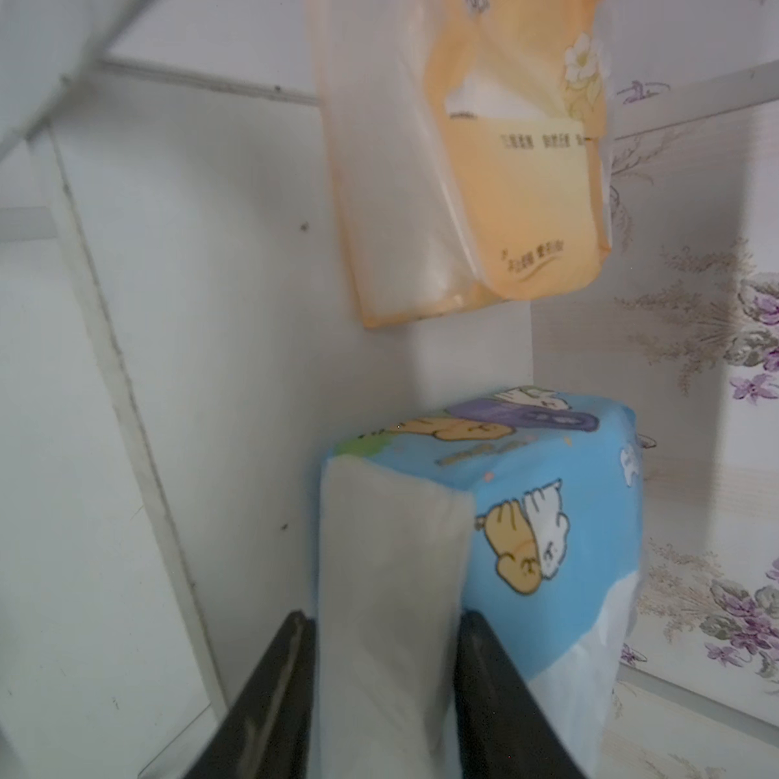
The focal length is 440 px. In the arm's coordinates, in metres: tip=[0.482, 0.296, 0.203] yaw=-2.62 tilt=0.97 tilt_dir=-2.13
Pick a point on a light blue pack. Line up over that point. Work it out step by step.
Light blue pack: pixel (546, 499)
Spot straight below the gripper: (290, 590)
Error right in the image ≈ 0.034 m
Error up in the image ≈ 0.025 m
Image right, in the arm's axes = (cos(yaw), sin(yaw)) = (cos(-2.62), sin(-2.62)) = (-0.867, -0.498)
Image up, in the arm's axes = (-sin(yaw), cos(yaw)) = (0.498, -0.867)
Move = error right * image right + error up * image up = 0.034 * (-0.867, -0.498) + 0.025 * (0.498, -0.867) = (-0.017, -0.039) m
Target = tip + move = (0.482, 0.296) + (-0.017, -0.039) = (0.465, 0.257) m
Length of the move = sqrt((-0.017)^2 + (-0.039)^2) = 0.043 m
Already lined up (within 0.02 m)? 0.043 >= 0.02, so no
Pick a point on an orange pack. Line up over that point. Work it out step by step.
Orange pack: pixel (512, 203)
Spot straight below the gripper: (290, 590)
Error right in the image ≈ 0.038 m
Error up in the image ≈ 0.094 m
Image right, in the arm's axes = (cos(yaw), sin(yaw)) = (cos(-2.62), sin(-2.62)) = (-0.867, -0.498)
Image up, in the arm's axes = (-sin(yaw), cos(yaw)) = (0.498, -0.867)
Move = error right * image right + error up * image up = 0.038 * (-0.867, -0.498) + 0.094 * (0.498, -0.867) = (0.014, -0.100) m
Target = tip + move = (0.482, 0.296) + (0.014, -0.100) = (0.496, 0.196) m
Length of the move = sqrt(0.014^2 + (-0.100)^2) = 0.101 m
Already lined up (within 0.02 m)? 0.101 >= 0.02, so no
